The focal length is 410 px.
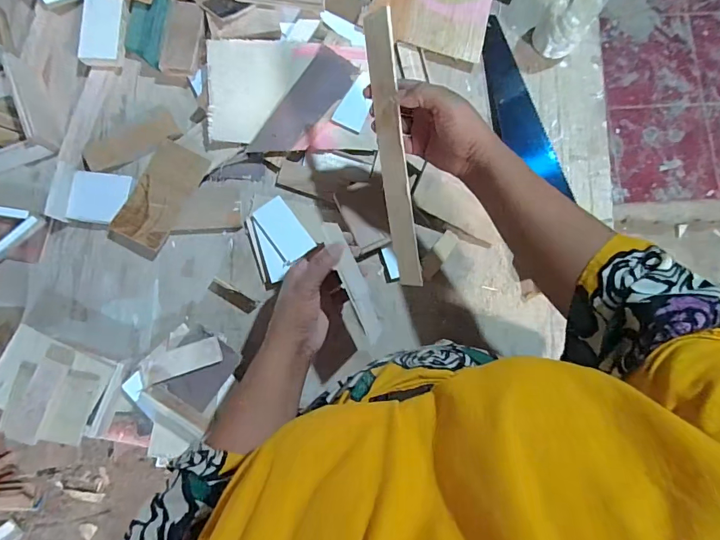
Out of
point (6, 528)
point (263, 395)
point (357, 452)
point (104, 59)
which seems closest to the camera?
point (357, 452)

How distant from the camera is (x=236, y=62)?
532mm

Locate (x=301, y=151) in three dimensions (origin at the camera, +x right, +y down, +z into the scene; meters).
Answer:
(-0.076, -0.156, 0.543)

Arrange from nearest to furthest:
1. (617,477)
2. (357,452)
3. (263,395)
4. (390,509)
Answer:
(617,477) → (390,509) → (357,452) → (263,395)

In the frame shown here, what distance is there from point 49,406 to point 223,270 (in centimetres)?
23.3

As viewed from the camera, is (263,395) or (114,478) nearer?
(263,395)

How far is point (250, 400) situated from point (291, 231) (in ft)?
0.72

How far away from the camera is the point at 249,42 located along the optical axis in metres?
0.53

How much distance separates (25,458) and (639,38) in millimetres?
2085

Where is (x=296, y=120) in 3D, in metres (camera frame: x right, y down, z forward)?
(-0.084, -0.197, 0.541)

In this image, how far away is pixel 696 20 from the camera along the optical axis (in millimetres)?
1168

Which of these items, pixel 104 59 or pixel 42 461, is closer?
pixel 104 59

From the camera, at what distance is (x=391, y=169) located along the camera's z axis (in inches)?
16.37

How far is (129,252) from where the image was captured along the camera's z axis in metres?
0.54

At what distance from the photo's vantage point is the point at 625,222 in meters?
1.17

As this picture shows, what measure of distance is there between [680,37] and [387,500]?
1561 millimetres

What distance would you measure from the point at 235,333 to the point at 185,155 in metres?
0.24

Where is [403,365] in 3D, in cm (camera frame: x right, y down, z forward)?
(4.1, 8.8, 38.8)

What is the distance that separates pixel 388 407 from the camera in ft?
0.96

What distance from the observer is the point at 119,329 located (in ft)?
1.73

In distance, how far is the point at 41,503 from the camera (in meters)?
1.17

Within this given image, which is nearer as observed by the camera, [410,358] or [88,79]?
[410,358]

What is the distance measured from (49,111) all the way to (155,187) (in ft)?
0.56
